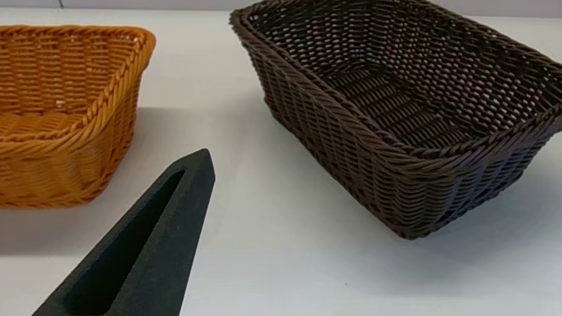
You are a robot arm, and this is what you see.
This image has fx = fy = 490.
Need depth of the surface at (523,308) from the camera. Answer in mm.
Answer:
Around 298 mm
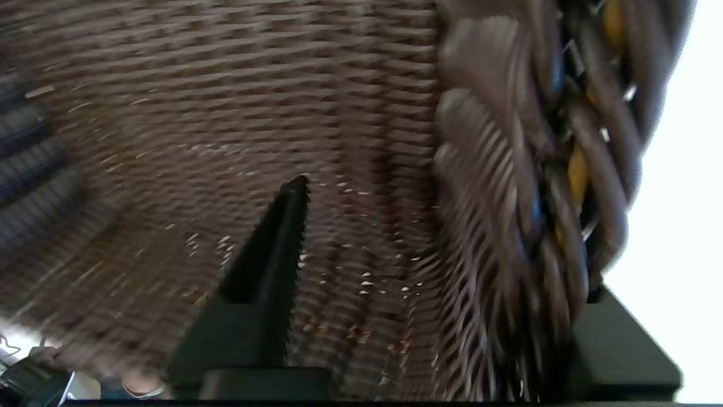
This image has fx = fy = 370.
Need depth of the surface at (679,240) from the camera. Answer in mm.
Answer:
Around 231 mm
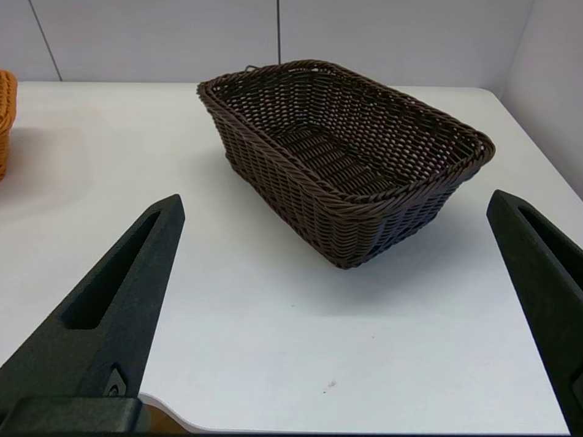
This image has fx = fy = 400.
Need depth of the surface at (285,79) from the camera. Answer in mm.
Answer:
Around 535 mm
